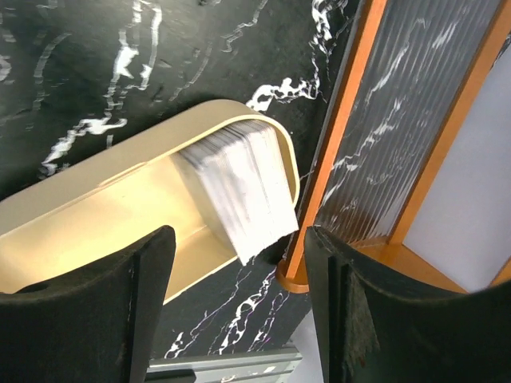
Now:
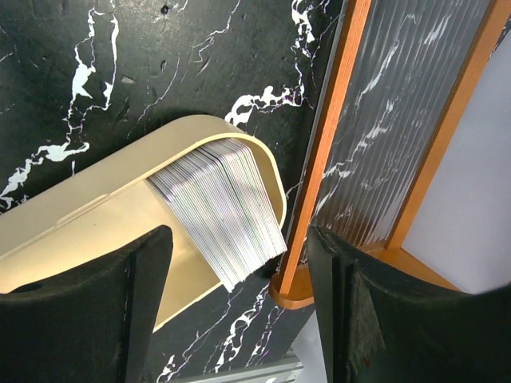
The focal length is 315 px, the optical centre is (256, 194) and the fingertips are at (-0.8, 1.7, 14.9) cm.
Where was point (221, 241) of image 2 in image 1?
[241, 214]
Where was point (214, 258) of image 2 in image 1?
[233, 230]
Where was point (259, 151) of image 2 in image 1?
[280, 133]
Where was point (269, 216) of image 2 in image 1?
[285, 194]
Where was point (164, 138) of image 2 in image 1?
[194, 117]
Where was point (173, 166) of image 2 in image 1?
[202, 141]
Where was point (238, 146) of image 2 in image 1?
[262, 126]
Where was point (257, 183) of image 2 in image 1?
[277, 162]
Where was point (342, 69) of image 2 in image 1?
[356, 67]
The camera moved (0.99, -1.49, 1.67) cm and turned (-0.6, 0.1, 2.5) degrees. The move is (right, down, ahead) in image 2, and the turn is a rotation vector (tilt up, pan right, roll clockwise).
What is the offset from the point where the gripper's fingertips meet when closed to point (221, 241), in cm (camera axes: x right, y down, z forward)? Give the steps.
In image 1: (241, 214)
Lens distortion: small
Without the rotation = (241, 214) rotated by (0.6, -0.1, -2.5) degrees = (241, 211)
Parallax in y = 211 - 241 = -30 px
Pixels from centre = 211 - 194 = 17 px
Depth = (focal length * move down - pixels from centre * move ahead) / parallax = (315 * (-1.49) - 17 * 1.67) / (-30) = (-469.35 - 28.39) / (-30) = -497.74 / (-30) = 16.6 cm
Right of the camera = (x - centre x) * depth / focal length = (221 - 256) * 16.6 / 315 = -1.8 cm
Down from the camera = (y - centre y) * depth / focal length = (241 - 194) * 16.6 / 315 = 2.5 cm
From the fingertips = (right, down, depth) - fingertips = (-1.8, 2.5, 16.6) - (-0.8, 1.7, 14.9) = (-1.0, 0.8, 1.7) cm
Would closing now pinch that exact spot? no
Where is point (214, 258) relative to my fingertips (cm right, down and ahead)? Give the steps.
In image 1: (233, 230)
Lens distortion: small
Without the rotation = (233, 230) rotated by (0.6, -0.1, -2.5) degrees = (234, 228)
Parallax in y = 228 - 258 = -30 px
Pixels from centre = 228 - 194 = 34 px
Depth = (focal length * move down - pixels from centre * move ahead) / parallax = (315 * (-1.49) - 34 * 1.67) / (-30) = (-469.35 - 56.78) / (-30) = -526.13 / (-30) = 17.5 cm
Right of the camera = (x - centre x) * depth / focal length = (214 - 256) * 17.5 / 315 = -2.3 cm
Down from the camera = (y - centre y) * depth / focal length = (258 - 194) * 17.5 / 315 = 3.6 cm
From the fingertips = (right, down, depth) - fingertips = (-2.3, 3.6, 17.5) - (-0.8, 1.7, 14.9) = (-1.5, 1.9, 2.6) cm
Would closing now pinch that exact spot? no
